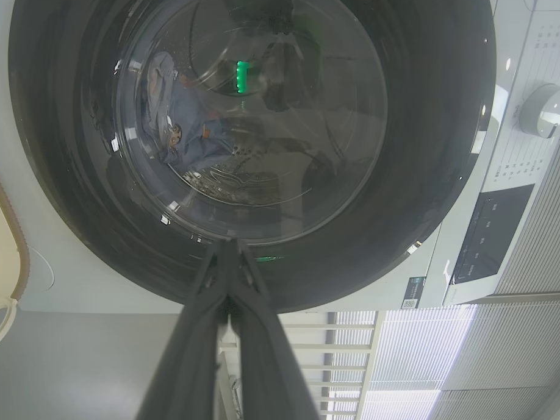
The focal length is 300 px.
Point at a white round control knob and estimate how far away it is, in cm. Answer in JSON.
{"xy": [549, 110], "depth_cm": 29.5}
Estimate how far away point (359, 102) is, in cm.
31.8
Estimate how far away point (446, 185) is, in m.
0.305
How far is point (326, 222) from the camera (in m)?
0.365
